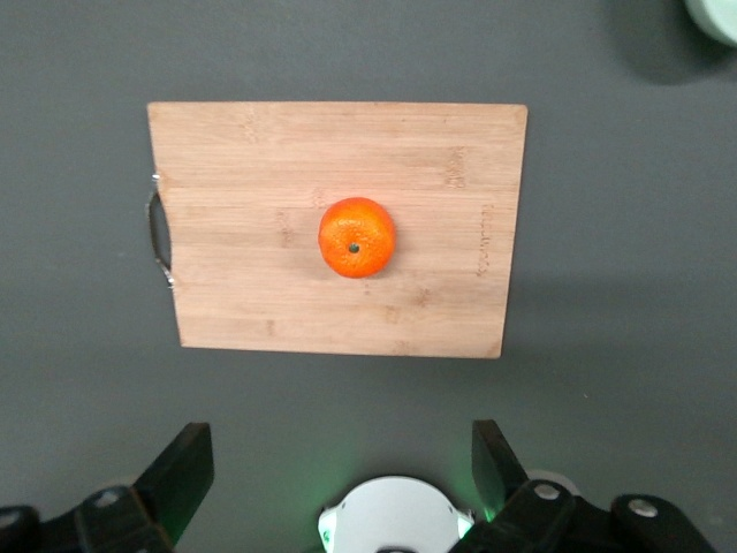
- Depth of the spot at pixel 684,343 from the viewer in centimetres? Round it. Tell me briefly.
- 44 cm.
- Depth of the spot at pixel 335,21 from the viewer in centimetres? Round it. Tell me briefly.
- 37 cm.
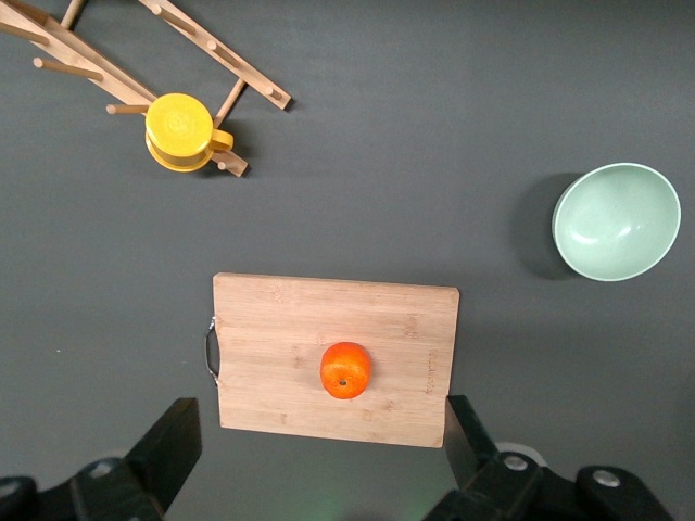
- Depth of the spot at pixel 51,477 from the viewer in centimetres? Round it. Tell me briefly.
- 69 cm.
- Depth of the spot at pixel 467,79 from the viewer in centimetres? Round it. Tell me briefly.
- 50 cm.
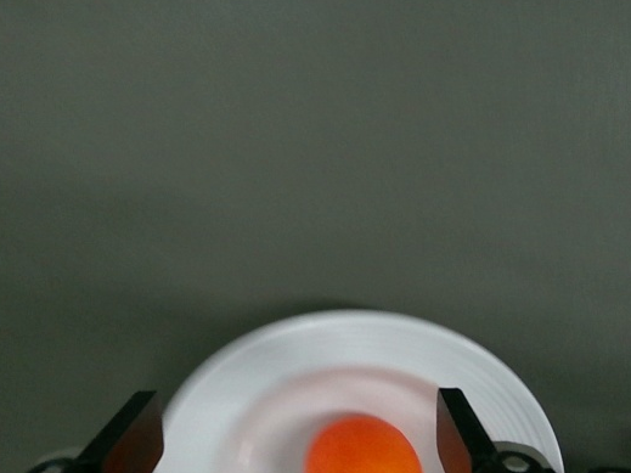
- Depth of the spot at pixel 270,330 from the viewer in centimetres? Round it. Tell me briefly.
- 24 cm.
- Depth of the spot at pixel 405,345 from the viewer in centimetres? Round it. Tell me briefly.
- 24 cm.
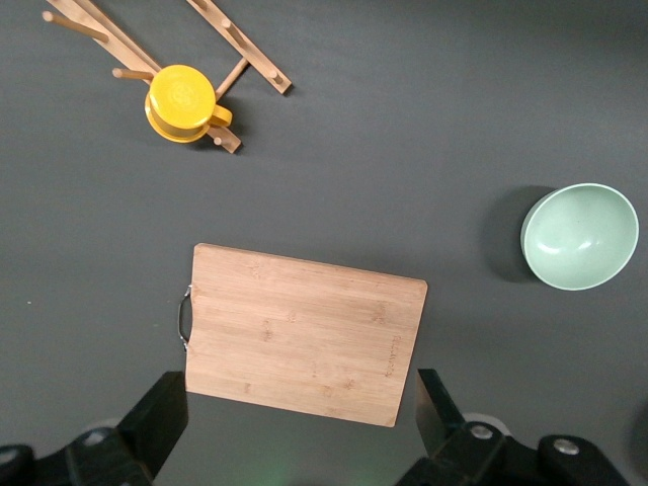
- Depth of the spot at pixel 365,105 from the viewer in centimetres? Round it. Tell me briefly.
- 50 cm.
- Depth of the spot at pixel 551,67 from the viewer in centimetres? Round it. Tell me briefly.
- 48 cm.
